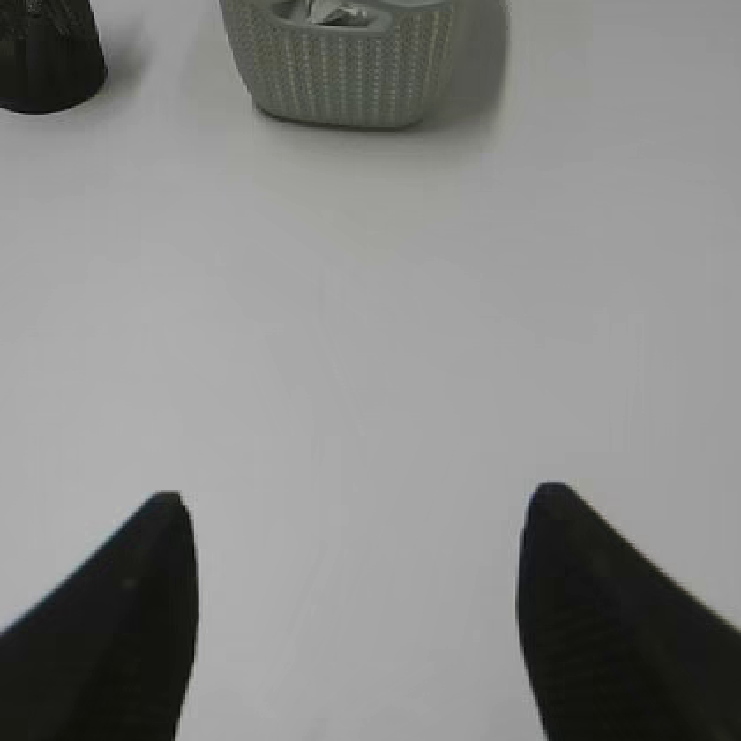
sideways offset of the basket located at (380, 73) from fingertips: 1.8 centimetres to the right
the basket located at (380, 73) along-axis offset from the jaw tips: 41.9 centimetres
